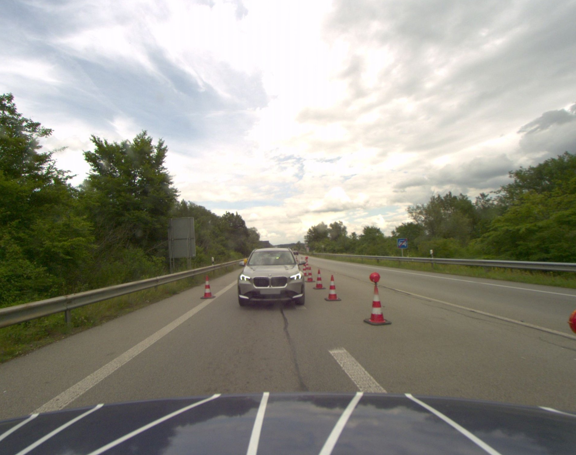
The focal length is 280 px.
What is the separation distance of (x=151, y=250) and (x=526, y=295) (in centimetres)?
1791

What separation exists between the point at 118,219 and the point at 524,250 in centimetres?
2210

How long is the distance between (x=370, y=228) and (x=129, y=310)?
62.8 m

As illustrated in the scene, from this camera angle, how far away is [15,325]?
13.5ft

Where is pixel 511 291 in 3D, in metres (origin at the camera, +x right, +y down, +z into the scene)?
(7.61, 2.24, 9.96)

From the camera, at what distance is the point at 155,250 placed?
55.2ft

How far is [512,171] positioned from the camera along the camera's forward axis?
73.2 metres

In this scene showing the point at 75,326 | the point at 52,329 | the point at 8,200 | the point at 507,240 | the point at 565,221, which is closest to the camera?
the point at 52,329

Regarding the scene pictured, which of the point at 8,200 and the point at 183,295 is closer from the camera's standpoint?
the point at 8,200

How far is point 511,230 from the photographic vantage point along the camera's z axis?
16589 mm

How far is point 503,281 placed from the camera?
39.6 ft

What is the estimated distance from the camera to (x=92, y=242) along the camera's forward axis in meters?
8.52

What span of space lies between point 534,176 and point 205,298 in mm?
81703

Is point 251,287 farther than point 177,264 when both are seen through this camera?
No

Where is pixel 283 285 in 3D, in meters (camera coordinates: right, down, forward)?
(-0.14, 1.48, 6.87)

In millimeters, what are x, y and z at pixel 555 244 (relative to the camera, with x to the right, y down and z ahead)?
(13417, 948, 15097)

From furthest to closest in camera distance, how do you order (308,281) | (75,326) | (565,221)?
1. (565,221)
2. (308,281)
3. (75,326)

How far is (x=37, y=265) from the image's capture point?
7.20 meters

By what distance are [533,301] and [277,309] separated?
7.26 m

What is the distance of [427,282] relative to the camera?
42.2 ft

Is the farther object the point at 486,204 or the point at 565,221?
the point at 486,204

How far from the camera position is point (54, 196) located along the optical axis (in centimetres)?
821

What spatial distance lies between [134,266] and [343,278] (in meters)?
11.0
